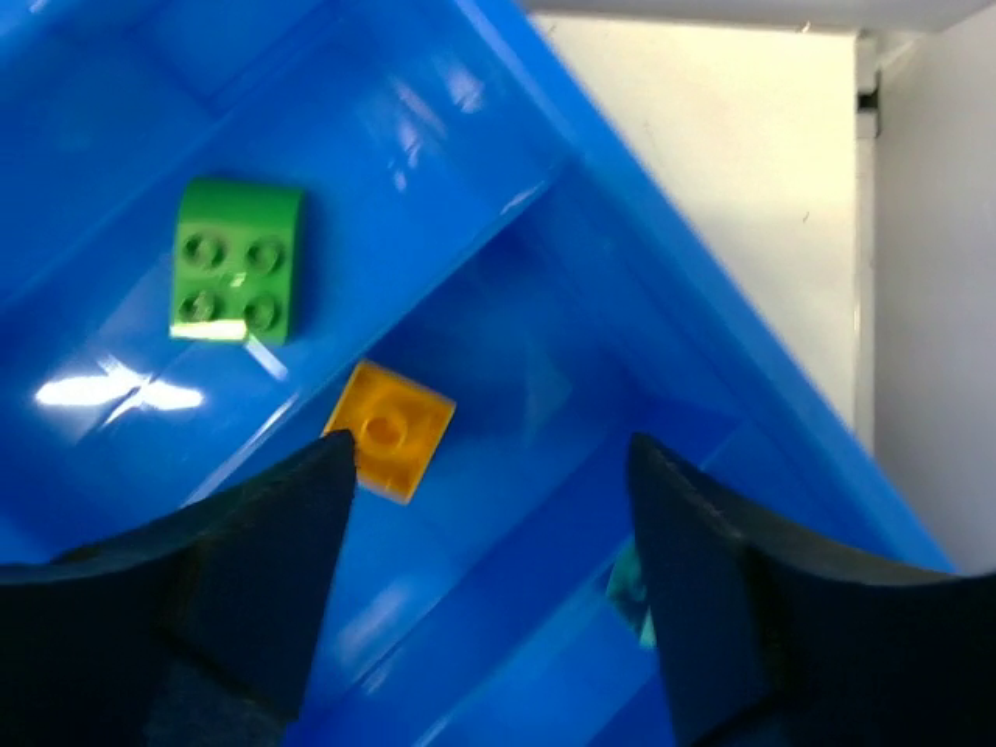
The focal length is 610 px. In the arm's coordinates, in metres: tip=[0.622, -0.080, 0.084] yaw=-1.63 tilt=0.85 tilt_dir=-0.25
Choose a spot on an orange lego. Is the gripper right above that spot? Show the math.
Orange lego: at (389, 428)
Going straight down, the gripper lands at: (460, 416)
Offset right in the image ≈ -0.023 m
Offset up in the image ≈ 0.000 m
Image right, in the arm's axes = (cos(yaw), sin(yaw)) = (cos(-1.63), sin(-1.63)) = (-0.059, -0.998)
Image up, in the arm's axes = (-sin(yaw), cos(yaw)) = (0.998, -0.059)
Move = offset right * image right + offset up * image up = -0.023 * (-0.059, -0.998) + 0.000 * (0.998, -0.059) = (0.001, 0.023) m
New position = tip + move = (0.622, -0.080) + (0.001, 0.023) = (0.623, -0.057) m
Length of the move = sqrt(0.001^2 + 0.023^2) = 0.023 m
Lined up (within 0.02 m)? 0.023 >= 0.02, so no
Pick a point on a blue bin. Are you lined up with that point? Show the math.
Blue bin: at (514, 173)
Going straight down, the gripper lands at: (460, 416)
Offset right in the image ≈ 0.011 m
Offset up in the image ≈ 0.071 m
Image right, in the arm's axes = (cos(yaw), sin(yaw)) = (cos(-1.63), sin(-1.63)) = (-0.059, -0.998)
Image up, in the arm's axes = (-sin(yaw), cos(yaw)) = (0.998, -0.059)
Move = offset right * image right + offset up * image up = 0.011 * (-0.059, -0.998) + 0.071 * (0.998, -0.059) = (0.070, -0.015) m
New position = tip + move = (0.622, -0.080) + (0.070, -0.015) = (0.692, -0.095) m
Length of the move = sqrt(0.070^2 + (-0.015)^2) = 0.072 m
Lined up (within 0.02 m)? 0.072 >= 0.02, so no
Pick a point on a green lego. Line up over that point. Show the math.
Green lego: at (238, 259)
Going straight down, the gripper lands at: (460, 416)
Offset right in the image ≈ -0.065 m
Offset up in the image ≈ 0.048 m
Image right, in the arm's axes = (cos(yaw), sin(yaw)) = (cos(-1.63), sin(-1.63)) = (-0.059, -0.998)
Image up, in the arm's axes = (-sin(yaw), cos(yaw)) = (0.998, -0.059)
Move = offset right * image right + offset up * image up = -0.065 * (-0.059, -0.998) + 0.048 * (0.998, -0.059) = (0.052, 0.062) m
New position = tip + move = (0.622, -0.080) + (0.052, 0.062) = (0.674, -0.018) m
Length of the move = sqrt(0.052^2 + 0.062^2) = 0.081 m
Lined up to begin with (within 0.02 m)? 0.081 >= 0.02, so no
